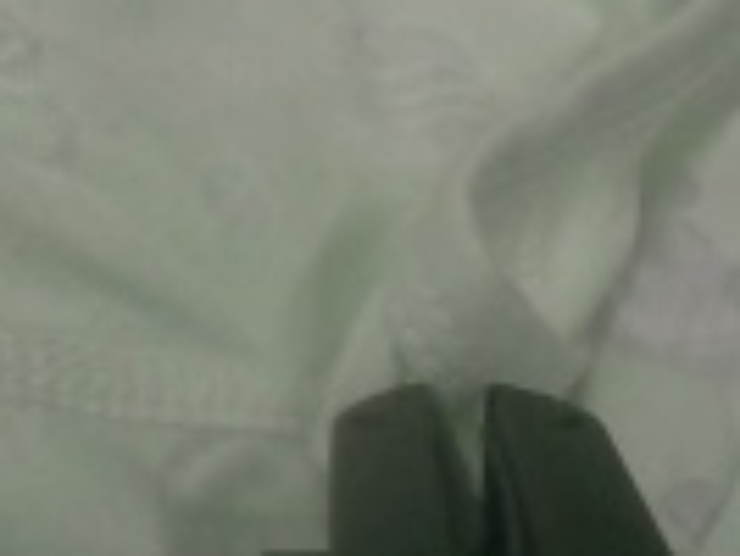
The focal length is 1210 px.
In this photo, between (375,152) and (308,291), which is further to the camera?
(375,152)

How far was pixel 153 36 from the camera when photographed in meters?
0.121

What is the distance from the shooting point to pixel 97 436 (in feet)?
0.308

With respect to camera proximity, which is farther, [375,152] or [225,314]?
[375,152]

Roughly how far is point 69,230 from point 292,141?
26 mm

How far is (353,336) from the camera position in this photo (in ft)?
0.343

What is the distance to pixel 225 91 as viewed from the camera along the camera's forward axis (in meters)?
0.121

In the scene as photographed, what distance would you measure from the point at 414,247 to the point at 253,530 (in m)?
0.035

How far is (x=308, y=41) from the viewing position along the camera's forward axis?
5.61 inches

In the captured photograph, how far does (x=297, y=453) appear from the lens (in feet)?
0.305

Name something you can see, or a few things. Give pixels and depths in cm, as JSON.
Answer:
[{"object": "cloth", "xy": [136, 169], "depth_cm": 10.6}]

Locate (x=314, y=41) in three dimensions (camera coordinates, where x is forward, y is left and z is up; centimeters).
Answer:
(14.3, 0.7, 2.7)

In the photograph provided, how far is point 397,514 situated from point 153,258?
1.23 inches

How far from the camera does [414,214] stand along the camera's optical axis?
121 mm

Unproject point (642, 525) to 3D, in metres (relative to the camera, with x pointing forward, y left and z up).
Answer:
(0.080, -0.018, -0.017)

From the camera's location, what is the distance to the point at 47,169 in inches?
4.50

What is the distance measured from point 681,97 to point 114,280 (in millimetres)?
83
